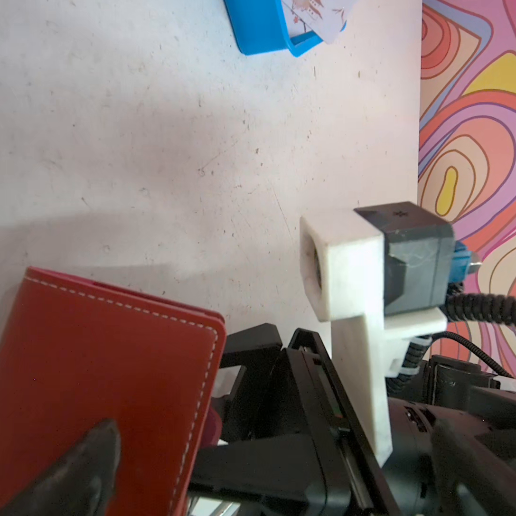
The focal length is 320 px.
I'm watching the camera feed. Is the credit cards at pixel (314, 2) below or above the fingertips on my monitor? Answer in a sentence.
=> In the image, the credit cards at pixel (314, 2) is above the fingertips.
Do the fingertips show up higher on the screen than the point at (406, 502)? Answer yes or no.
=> Yes.
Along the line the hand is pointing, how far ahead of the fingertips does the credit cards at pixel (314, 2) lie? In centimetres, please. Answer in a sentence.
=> Ignoring sideways offset, the credit cards at pixel (314, 2) is ahead of the fingertips along the tool axis by 17.9 cm.
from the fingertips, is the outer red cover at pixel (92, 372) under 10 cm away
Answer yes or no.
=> yes
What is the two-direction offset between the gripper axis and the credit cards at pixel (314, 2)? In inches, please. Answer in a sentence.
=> The in-plane displacement from the gripper axis to the credit cards at pixel (314, 2) amounts to 1.1 in to the right and 5.2 in up.
